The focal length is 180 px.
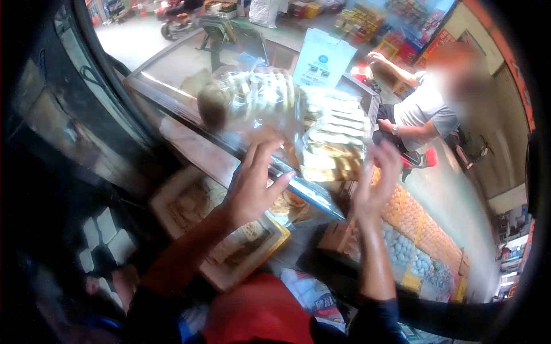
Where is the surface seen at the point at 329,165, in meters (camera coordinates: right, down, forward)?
(0.113, -0.019, 0.330)

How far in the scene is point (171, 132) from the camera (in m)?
0.670

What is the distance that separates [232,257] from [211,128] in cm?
75.1

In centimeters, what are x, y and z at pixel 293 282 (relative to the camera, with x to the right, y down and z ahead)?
(15.4, 75.3, 105.4)

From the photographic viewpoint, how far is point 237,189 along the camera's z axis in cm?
26.9

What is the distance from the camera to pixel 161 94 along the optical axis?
1.252ft

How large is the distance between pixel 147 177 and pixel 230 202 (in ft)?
2.016

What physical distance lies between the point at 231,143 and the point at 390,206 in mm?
1033

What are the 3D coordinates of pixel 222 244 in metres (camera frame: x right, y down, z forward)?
(-0.261, 0.374, 0.862)

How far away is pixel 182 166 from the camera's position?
30.46 inches

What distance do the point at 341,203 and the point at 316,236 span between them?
1.074m

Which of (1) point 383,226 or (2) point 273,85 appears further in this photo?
(1) point 383,226

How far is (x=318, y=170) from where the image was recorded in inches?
12.98

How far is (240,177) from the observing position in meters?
0.273

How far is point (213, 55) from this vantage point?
2.357 ft

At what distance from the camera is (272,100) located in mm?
336

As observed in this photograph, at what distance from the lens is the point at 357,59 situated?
6.948 ft

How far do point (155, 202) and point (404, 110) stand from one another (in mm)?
1541

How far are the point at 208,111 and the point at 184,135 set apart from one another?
1.537 ft
